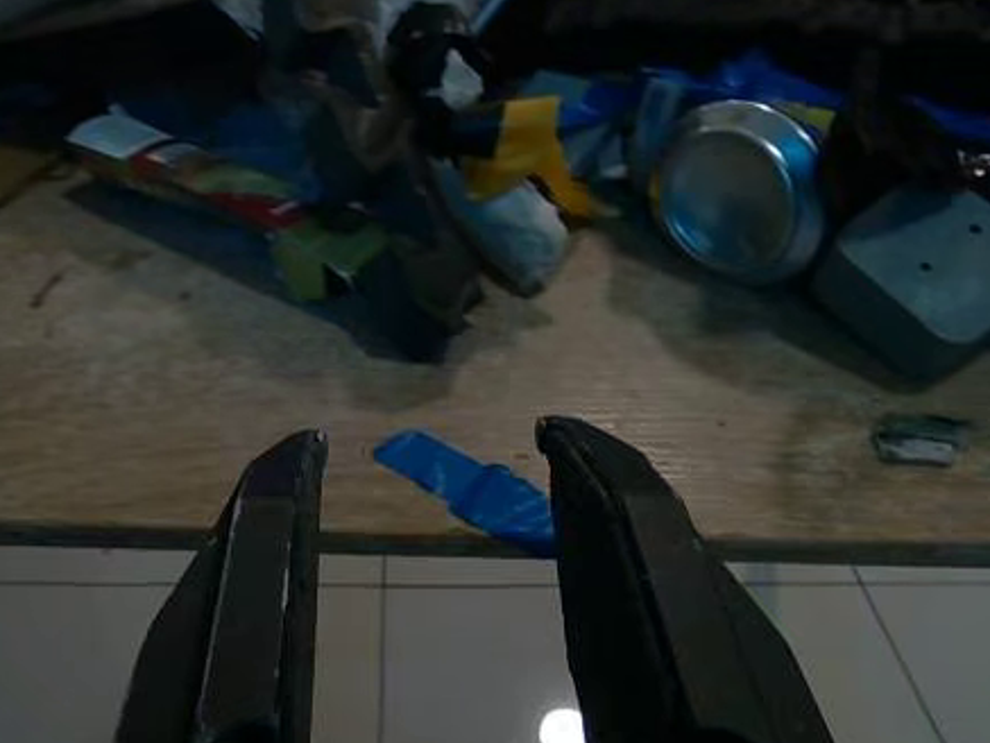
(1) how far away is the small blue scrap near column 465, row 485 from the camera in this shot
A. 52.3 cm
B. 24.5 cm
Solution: B
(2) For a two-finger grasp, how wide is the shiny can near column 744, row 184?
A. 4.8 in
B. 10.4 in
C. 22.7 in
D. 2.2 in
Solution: D
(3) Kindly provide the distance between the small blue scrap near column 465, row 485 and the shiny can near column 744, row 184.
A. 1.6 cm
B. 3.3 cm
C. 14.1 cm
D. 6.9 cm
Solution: C
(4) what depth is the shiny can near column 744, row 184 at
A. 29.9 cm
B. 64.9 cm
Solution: A
